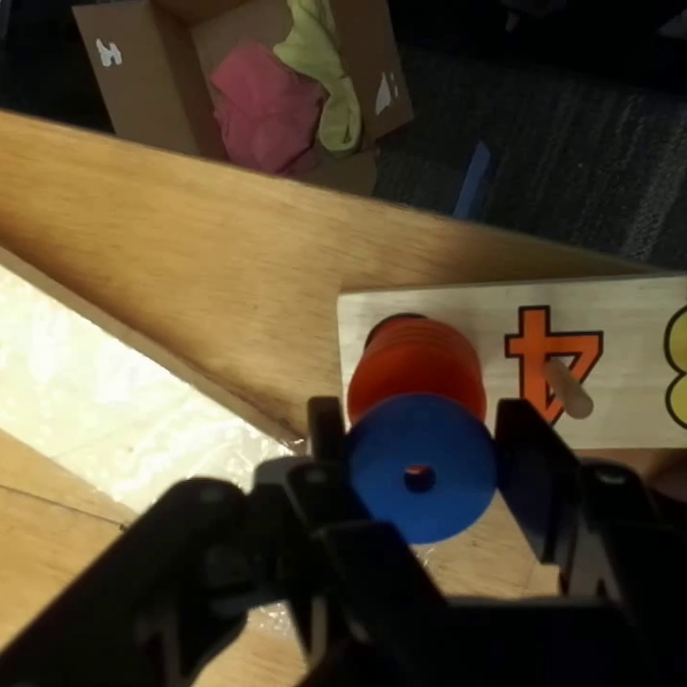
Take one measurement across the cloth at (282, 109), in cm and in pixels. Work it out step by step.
True size ≈ 15.7 cm
Edges: (217, 101), (320, 115)
Size in pixels = √((320 − 217)² + (115 − 101)²) = 104 px
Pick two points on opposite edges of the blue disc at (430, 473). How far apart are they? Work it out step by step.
True size ≈ 3.5 cm
Edges: (382, 402), (467, 527)
Size in pixels = √((467 − 382)² + (527 − 402)²) = 151 px
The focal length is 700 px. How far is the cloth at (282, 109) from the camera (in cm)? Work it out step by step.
Depth = focal length × true size / size in pixels = 700 × 15.7 / 104 = 105.7 cm
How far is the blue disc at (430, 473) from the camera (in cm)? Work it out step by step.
Depth = focal length × true size / size in pixels = 700 × 3.5 / 151 = 16.2 cm
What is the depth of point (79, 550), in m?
0.280
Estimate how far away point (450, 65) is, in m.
1.005
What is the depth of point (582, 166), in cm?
100.4
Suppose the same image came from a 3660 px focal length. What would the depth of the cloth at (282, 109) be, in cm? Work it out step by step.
Depth = focal length × true size / size in pixels = 3660 × 15.7 / 104 = 552.5 cm
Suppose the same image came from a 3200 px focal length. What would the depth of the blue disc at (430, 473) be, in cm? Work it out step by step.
Depth = focal length × true size / size in pixels = 3200 × 3.5 / 151 = 74.2 cm
